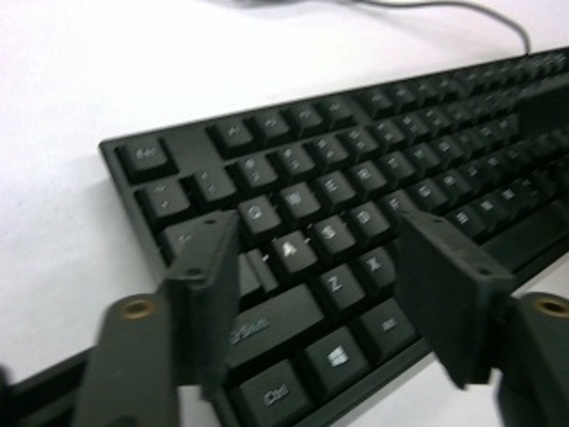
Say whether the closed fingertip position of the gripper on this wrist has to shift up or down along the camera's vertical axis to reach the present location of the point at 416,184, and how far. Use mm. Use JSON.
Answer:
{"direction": "up", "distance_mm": 21}

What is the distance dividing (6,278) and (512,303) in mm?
149

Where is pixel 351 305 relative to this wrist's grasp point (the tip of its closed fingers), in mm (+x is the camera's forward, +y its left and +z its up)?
(23, -13, -25)

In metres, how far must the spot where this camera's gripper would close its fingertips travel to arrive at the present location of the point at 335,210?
0.049

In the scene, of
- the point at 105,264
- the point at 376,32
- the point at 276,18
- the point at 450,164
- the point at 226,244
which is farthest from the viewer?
the point at 376,32

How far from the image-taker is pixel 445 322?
0.079 meters

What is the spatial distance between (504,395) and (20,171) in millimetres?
176

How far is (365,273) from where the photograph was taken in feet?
0.479

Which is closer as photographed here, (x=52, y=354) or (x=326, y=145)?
(x=52, y=354)

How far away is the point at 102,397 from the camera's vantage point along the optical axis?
0.163 ft

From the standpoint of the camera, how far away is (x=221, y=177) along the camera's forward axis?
0.152 m

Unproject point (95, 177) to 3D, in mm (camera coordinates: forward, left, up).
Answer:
(162, 79, 15)

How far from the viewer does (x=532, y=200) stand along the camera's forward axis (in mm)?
194

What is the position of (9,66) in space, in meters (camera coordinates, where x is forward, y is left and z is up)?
(0.184, 0.131, 0.070)

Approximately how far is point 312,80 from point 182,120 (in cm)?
8.9

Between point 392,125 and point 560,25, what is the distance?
0.344 m

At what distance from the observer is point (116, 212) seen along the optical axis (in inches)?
6.11

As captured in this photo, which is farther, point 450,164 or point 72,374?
point 450,164

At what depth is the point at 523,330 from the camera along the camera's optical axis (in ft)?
0.200

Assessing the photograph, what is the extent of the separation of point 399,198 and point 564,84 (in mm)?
98

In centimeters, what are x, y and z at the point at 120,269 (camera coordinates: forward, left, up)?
(14.3, 6.1, -2.1)

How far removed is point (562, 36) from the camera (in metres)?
0.380

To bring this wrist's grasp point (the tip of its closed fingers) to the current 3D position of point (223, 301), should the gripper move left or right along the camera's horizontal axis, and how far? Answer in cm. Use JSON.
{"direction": "left", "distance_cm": 2.3}

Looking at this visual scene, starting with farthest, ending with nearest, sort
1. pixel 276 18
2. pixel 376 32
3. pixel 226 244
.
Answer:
pixel 376 32 → pixel 276 18 → pixel 226 244

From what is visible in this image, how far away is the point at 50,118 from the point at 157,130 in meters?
0.055

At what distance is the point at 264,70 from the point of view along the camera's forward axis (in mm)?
233

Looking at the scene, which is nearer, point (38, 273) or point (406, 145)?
point (38, 273)
